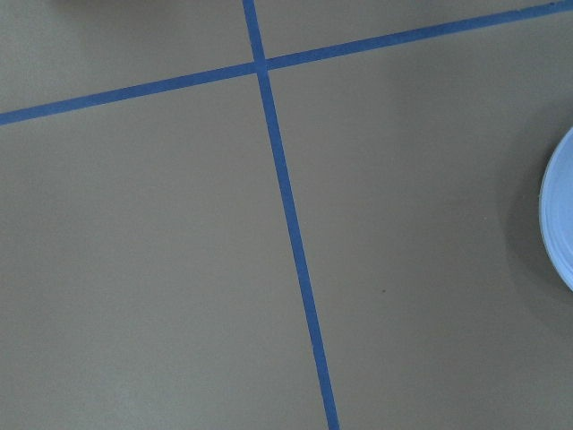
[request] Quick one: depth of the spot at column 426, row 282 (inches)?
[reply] Roughly 14.9 inches from the viewpoint.
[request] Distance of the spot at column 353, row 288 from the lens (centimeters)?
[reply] It's roughly 37.7 centimeters from the lens.
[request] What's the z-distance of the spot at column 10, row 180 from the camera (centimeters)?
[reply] I'd estimate 37.1 centimeters.
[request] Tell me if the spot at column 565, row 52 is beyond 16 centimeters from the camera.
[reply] Yes
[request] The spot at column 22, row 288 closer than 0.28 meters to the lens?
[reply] No
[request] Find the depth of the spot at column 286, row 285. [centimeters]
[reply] About 37.7 centimeters from the camera.
